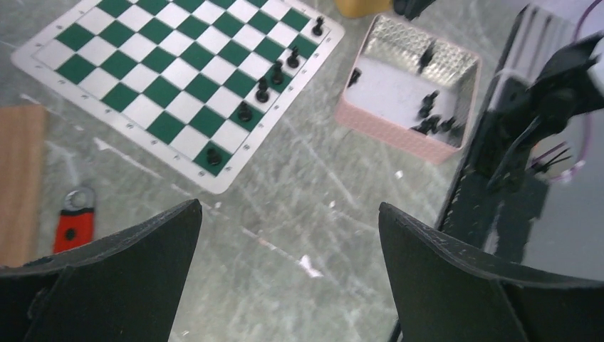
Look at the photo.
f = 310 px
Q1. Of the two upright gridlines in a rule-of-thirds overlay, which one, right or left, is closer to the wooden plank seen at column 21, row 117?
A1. Left

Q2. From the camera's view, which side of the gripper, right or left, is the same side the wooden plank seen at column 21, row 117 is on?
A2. Left

